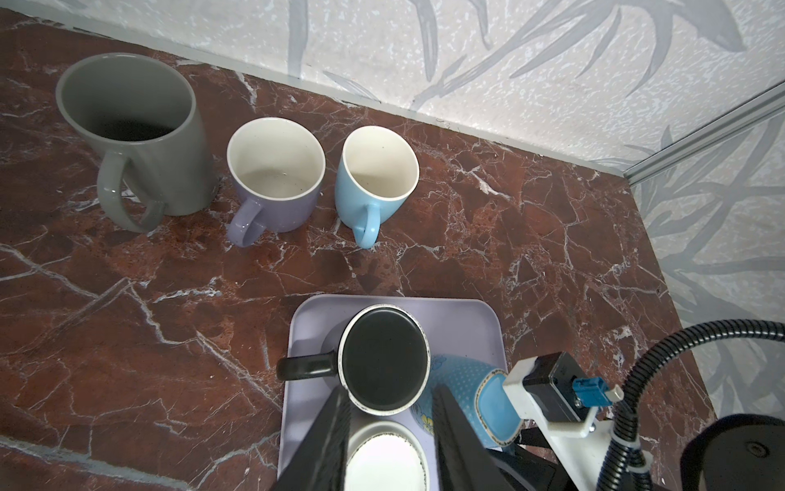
Input: Which direction of camera yaw, left or right, would take the grey mug near (140, 127) farther from the middle of the image?
Output: right
Input: For the grey mug near (140, 127) to have a larger x coordinate than the pale blue mug near (373, 178), which way must the x-axis increase across the image: left or right?
Output: left
